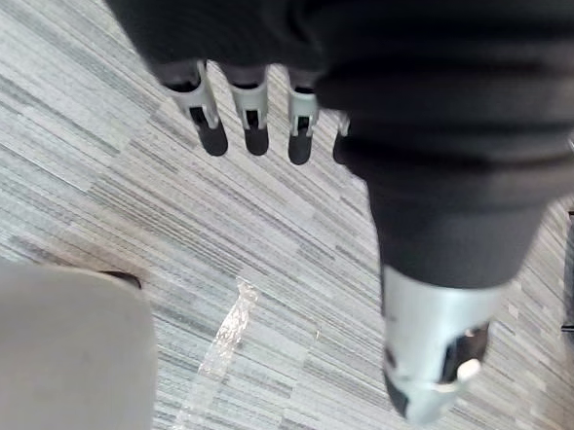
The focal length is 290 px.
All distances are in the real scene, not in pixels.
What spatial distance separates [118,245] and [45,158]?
17.3cm

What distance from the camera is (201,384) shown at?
1.717ft

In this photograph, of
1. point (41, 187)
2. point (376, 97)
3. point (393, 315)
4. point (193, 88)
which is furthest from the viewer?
point (41, 187)

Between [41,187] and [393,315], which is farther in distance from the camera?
[41,187]

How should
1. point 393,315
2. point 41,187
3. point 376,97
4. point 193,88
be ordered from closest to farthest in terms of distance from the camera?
point 376,97
point 393,315
point 193,88
point 41,187

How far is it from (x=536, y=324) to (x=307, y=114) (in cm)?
128.2

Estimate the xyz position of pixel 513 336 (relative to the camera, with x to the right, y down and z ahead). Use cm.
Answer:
(73.4, 39.5, 91.9)

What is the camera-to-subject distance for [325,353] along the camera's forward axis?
0.64 metres

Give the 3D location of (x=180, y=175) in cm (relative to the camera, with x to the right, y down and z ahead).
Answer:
(-20.0, -7.4, 56.1)

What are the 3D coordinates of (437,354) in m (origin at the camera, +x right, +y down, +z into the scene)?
(0.036, 0.034, 0.069)

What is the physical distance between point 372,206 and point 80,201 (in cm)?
55.0

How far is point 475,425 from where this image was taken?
0.78 metres

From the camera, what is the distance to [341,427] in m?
0.63

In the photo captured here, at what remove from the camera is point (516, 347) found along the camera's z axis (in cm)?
91.6

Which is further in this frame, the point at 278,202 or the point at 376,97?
the point at 278,202

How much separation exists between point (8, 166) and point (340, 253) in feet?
2.04

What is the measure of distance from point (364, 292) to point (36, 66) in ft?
2.52

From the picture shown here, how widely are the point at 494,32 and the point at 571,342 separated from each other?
5.146ft

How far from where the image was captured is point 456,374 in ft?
0.23

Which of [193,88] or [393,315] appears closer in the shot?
[393,315]

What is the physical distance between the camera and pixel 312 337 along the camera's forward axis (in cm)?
63.5

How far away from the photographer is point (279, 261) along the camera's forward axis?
0.63 meters

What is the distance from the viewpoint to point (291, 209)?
2.175 feet
